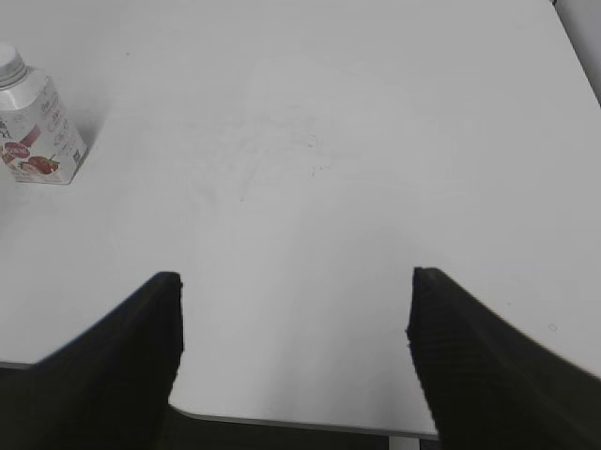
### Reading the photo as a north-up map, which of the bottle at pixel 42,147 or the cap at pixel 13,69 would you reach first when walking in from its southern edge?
the bottle

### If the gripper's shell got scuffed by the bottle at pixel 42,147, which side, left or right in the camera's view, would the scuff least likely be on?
right

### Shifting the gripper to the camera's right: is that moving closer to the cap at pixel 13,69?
no

